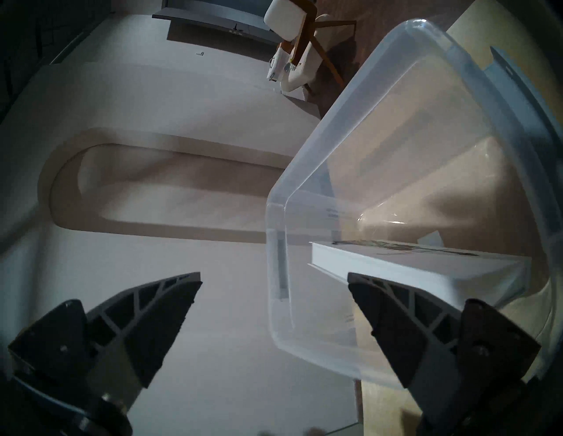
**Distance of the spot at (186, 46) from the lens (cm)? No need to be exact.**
approximately 235cm

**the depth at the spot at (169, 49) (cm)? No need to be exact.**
approximately 224cm

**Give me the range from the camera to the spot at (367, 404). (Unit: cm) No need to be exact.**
approximately 39cm

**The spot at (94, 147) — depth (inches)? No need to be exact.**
approximately 57in

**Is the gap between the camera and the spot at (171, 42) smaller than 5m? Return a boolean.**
true

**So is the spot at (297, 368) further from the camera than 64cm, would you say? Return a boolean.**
true

